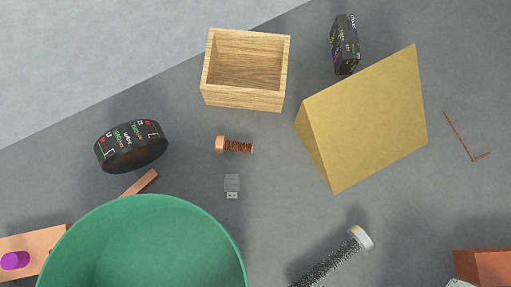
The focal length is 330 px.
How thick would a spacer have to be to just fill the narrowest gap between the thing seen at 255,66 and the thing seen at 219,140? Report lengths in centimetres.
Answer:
5
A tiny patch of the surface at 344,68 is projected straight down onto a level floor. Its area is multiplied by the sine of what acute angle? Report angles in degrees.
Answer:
0
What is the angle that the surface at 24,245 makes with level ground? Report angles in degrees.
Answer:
0
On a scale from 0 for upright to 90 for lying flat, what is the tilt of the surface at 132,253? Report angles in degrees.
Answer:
90
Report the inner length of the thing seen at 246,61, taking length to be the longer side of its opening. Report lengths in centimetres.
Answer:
9
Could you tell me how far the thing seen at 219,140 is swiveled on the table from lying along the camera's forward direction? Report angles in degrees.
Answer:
84
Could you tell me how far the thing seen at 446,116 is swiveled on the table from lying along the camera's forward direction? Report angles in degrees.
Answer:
25
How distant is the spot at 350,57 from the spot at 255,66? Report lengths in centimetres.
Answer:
14
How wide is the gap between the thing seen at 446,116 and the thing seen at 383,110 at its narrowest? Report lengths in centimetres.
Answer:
4
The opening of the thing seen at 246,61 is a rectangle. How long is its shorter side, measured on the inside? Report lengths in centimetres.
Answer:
7
